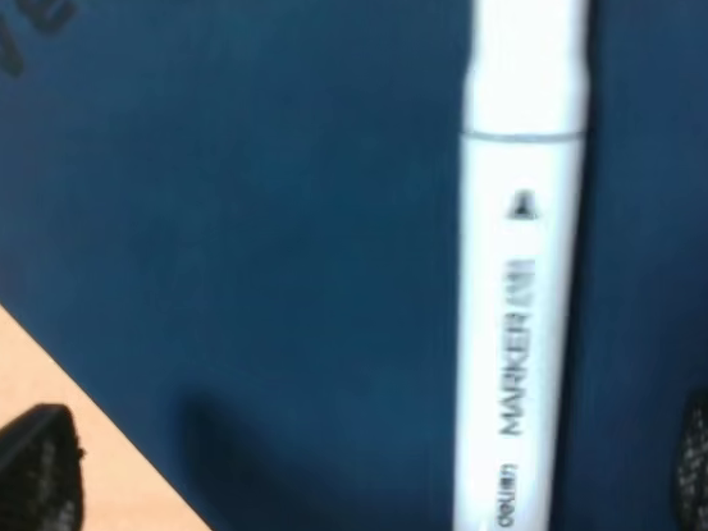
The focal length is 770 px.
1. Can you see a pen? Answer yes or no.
Yes
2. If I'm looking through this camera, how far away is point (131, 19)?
About 0.127 m
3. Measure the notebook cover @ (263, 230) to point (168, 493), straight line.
About 0.083 m
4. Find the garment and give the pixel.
I can't see the garment here.
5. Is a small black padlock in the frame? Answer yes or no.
No
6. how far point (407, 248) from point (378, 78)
About 0.029 m
